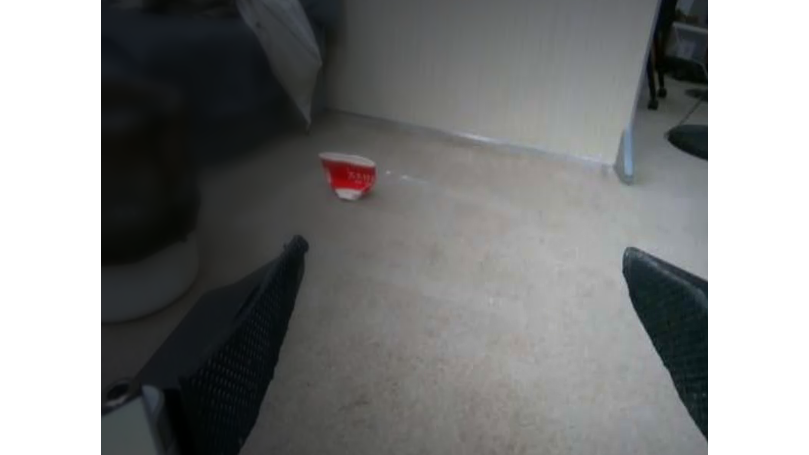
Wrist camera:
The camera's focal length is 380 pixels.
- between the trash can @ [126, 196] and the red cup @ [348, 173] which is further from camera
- The red cup lies farther out.
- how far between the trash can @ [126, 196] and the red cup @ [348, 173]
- Straight line: 515 mm.
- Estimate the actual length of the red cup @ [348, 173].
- Around 144 mm long.
